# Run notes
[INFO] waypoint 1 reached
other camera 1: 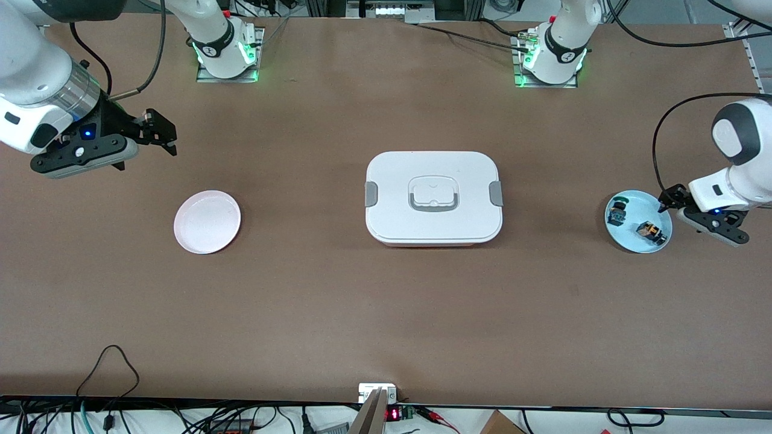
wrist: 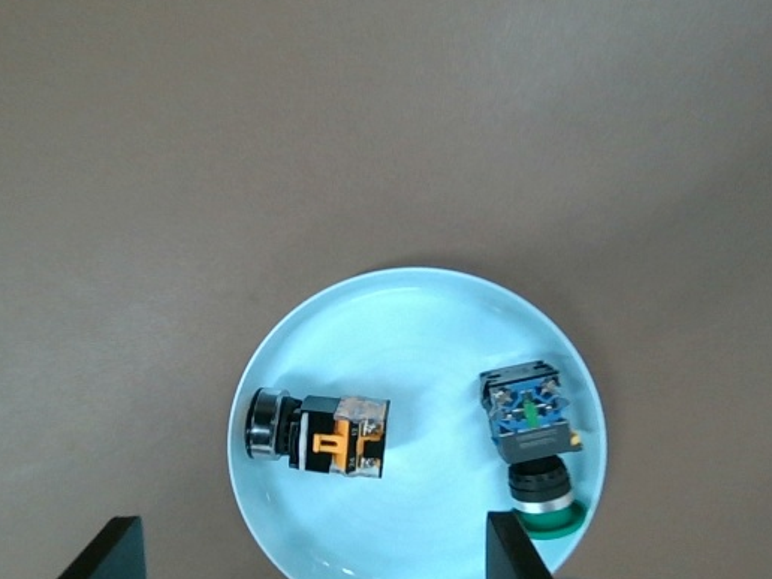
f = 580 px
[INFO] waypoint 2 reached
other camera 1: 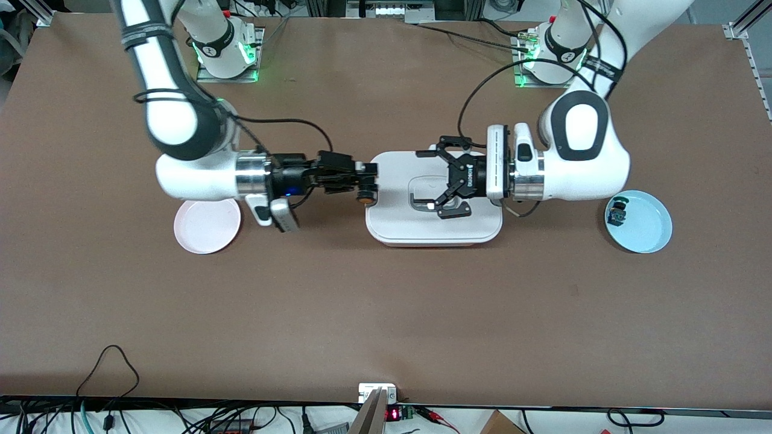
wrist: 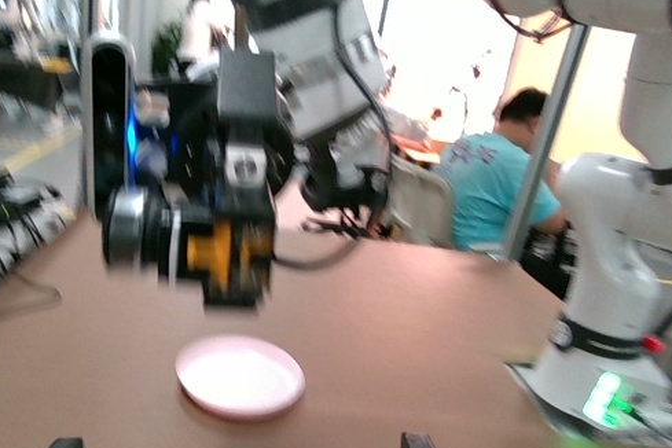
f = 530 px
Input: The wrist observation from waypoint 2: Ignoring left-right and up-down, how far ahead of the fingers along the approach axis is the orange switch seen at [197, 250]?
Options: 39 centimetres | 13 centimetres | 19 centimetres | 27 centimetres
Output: 19 centimetres
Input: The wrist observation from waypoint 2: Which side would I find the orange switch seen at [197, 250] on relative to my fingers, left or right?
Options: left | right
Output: left
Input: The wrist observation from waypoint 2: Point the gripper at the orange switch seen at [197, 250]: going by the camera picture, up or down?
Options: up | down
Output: up
